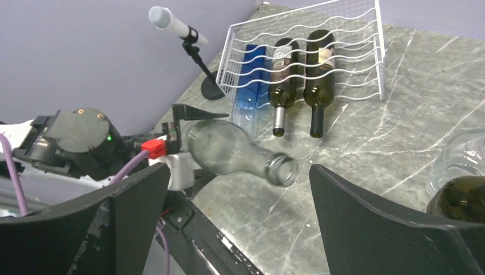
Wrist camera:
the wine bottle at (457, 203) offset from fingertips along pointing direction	4 cm.
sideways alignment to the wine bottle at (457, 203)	24 cm right.
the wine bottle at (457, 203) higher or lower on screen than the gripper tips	Lower.
